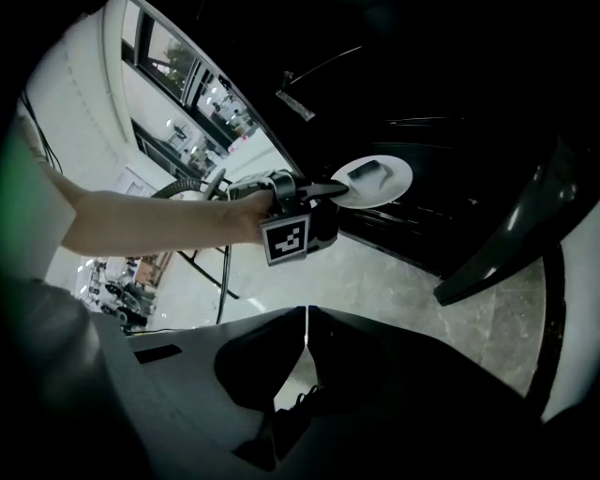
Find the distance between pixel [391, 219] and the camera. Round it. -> 30 cm
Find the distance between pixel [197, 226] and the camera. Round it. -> 13 cm
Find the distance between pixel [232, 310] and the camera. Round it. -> 65 cm
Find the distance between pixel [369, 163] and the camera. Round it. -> 22 cm
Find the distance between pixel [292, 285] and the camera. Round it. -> 53 cm
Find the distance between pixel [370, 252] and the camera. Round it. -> 43 cm
